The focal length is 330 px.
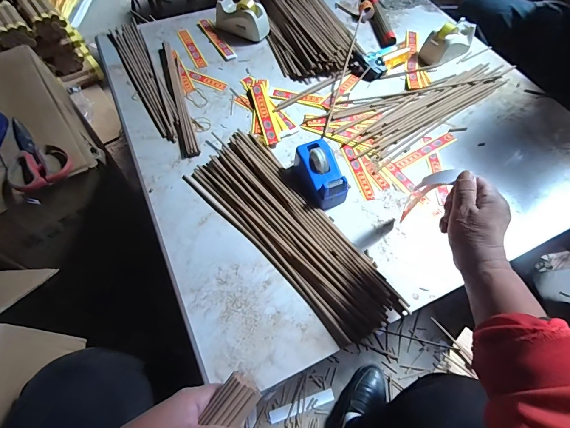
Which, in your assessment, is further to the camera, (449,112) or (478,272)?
(449,112)

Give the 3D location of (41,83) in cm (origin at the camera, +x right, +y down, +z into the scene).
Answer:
(-50.4, -27.0, 68.2)

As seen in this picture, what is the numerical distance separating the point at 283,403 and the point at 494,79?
834 mm

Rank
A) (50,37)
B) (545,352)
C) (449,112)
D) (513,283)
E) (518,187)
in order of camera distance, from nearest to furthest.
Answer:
(545,352)
(513,283)
(518,187)
(449,112)
(50,37)

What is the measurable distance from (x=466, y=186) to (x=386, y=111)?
31.2 centimetres

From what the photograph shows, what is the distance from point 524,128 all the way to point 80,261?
964 millimetres

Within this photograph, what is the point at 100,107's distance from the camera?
1186mm

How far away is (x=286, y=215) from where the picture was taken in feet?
1.64

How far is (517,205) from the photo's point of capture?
52.8 centimetres

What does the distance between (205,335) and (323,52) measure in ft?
1.84

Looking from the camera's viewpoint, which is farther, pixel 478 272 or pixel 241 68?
pixel 241 68

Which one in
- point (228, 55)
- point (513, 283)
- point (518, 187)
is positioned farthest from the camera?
point (228, 55)

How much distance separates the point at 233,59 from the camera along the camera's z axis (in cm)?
69.2

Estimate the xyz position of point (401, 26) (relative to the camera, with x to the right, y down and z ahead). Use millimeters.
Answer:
(272, -438, 769)

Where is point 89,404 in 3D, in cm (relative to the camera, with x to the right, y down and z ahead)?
(-24.0, 23.4, 40.4)

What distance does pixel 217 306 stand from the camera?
17.13 inches

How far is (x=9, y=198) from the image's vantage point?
550 mm

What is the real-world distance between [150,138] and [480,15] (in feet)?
2.72

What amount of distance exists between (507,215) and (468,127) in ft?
1.12

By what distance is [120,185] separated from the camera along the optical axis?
75.8cm

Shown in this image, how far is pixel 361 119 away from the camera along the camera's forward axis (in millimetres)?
609

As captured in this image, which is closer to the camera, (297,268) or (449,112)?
(297,268)

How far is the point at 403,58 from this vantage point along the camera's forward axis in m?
0.69
